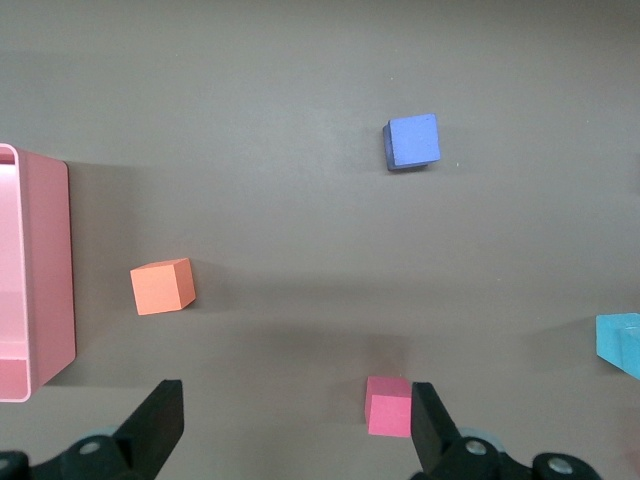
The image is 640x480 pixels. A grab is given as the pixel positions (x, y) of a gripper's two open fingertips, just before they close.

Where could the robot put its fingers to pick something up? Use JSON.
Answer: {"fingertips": [[377, 130], [435, 165]]}

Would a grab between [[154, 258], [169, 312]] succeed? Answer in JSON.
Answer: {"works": true}

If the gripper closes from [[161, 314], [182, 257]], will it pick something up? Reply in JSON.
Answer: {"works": true}

